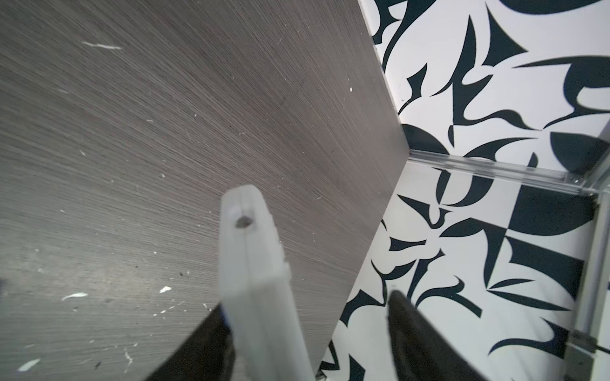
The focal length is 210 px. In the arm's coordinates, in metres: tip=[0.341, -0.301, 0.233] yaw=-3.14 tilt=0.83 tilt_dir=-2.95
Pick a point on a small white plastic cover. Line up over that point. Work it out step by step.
Small white plastic cover: pixel (257, 299)
Spot straight below the gripper: (164, 185)
Gap right in the picture ≈ -0.030 m (measured in the arm's xy plane; from this camera angle, the point appears right of the landing spot)
Gap up in the picture ≈ 0.032 m (measured in the arm's xy plane; from this camera angle, the point appears below the landing spot)
Picture right, in the arm's axes = (cos(yaw), sin(yaw)) = (cos(-3.14), sin(-3.14)) = (-1.000, -0.002)
Picture up, in the arm's axes = (-sin(yaw), cos(yaw)) = (0.002, -1.000)
Move = gap right × picture right + gap up × picture up = -0.030 × (-1.000, -0.002) + 0.032 × (0.002, -1.000) = (0.030, -0.032) m
Goal = tip + move = (0.341, -0.301) + (0.030, -0.032) = (0.371, -0.333) m
Length of the move = √(0.030² + (-0.032)²) = 0.044 m
Lined up before the move (within 0.02 m)? 0.044 ≥ 0.02, so no
